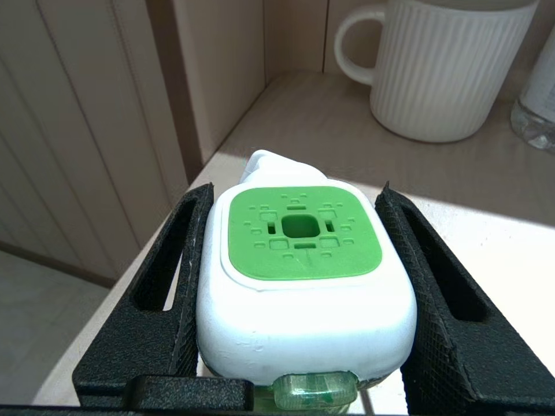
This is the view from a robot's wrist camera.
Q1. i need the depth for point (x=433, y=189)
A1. 24.0 cm

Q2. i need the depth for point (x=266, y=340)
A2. 6.5 cm

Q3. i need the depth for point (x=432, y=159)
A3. 26.1 cm

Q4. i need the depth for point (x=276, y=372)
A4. 6.7 cm

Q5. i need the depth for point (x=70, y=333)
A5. 90.7 cm

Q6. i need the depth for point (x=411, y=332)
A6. 7.1 cm

